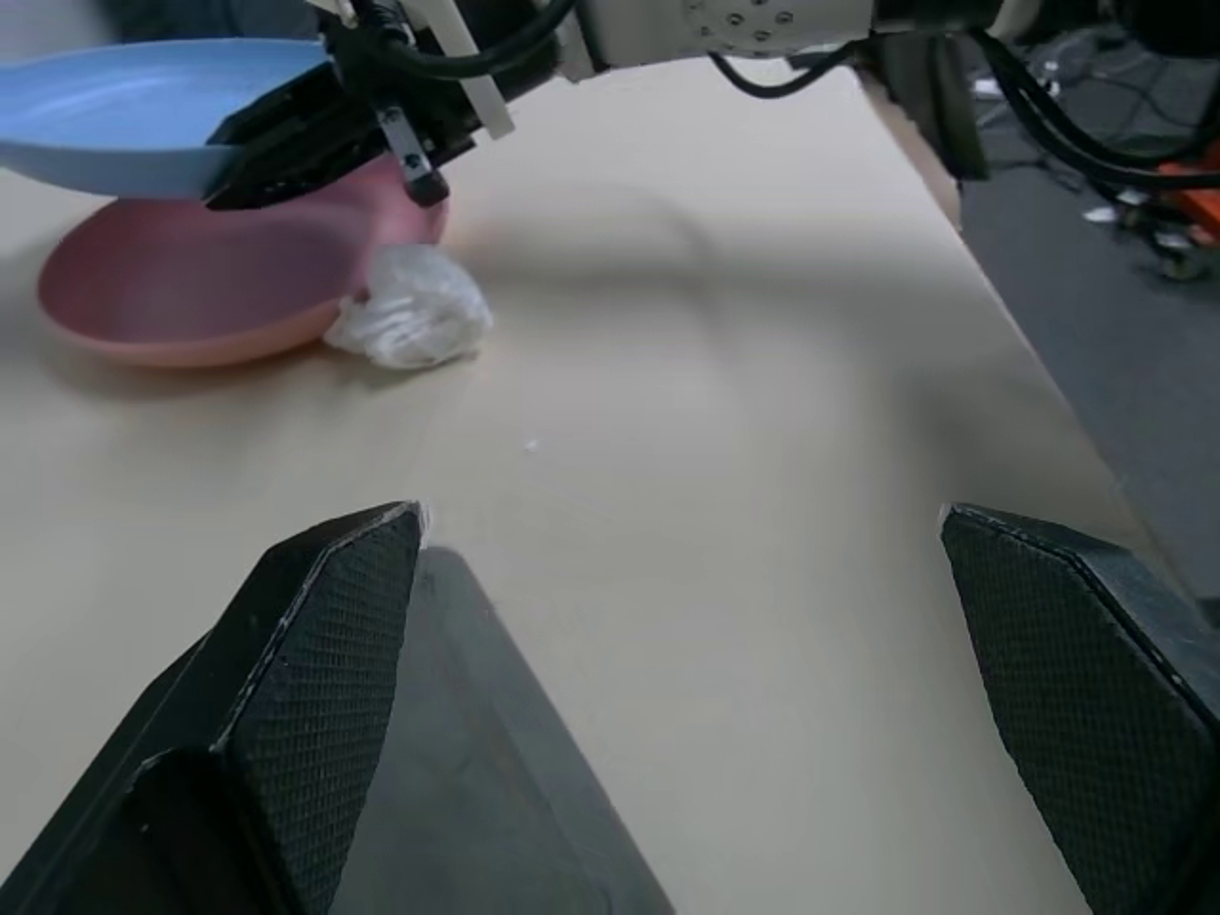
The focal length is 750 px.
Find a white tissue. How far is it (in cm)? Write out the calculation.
Position in the image: (426, 315)
Endpoints: (381, 364), (452, 262)
Size in pixels = sqrt((452 - 381)^2 + (364 - 262)^2) = 124 px
Actual size: about 5.1 cm
Depth = focal length * actual size / size in pixels = 750 * 5.1 / 124 = 30.8 cm
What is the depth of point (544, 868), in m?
0.17
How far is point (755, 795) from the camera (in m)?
0.18
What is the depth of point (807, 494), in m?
0.24
